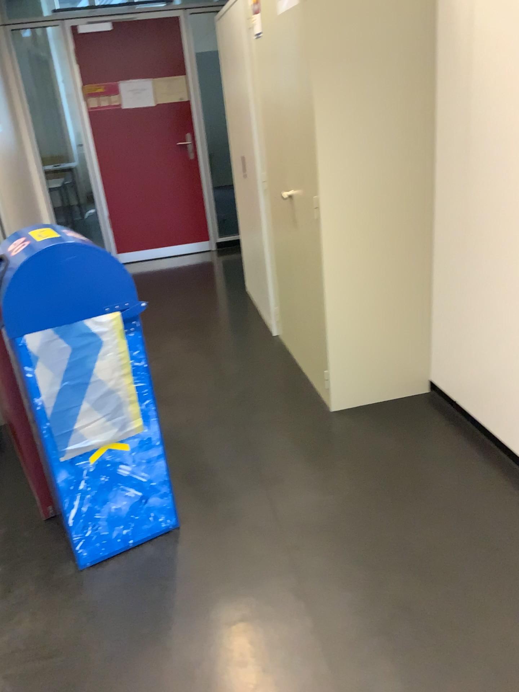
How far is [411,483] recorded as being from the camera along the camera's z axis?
2.17 meters

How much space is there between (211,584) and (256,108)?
2347 mm

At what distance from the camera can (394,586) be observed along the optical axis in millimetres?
1727

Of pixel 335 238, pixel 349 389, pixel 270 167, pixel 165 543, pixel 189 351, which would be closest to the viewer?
pixel 165 543

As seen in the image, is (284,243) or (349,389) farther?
(284,243)

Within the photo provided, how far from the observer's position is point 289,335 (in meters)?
3.30

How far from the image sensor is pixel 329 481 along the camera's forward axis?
223 cm

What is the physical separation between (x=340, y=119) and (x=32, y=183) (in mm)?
3053

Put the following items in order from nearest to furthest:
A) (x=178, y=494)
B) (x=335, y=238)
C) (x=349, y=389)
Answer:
(x=178, y=494), (x=335, y=238), (x=349, y=389)

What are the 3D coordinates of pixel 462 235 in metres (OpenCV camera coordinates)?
(0.80, -0.41, 2.27)

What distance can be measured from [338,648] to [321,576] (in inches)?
10.1

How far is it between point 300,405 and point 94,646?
1.45 metres

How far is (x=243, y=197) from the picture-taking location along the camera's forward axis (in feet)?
12.9

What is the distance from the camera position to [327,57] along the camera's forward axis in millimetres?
2135

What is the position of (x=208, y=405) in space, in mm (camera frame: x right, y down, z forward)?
(-250, 334, 2869)

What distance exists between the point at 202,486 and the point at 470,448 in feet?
3.58

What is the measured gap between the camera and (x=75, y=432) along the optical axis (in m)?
1.78

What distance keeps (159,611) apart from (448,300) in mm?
1654

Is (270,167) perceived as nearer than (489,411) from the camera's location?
No

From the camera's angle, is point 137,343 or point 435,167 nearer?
point 137,343

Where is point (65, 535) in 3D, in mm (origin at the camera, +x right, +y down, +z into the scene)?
(-705, 717, 2098)

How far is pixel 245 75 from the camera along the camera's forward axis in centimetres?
320

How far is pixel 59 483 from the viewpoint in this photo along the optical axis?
1.82m
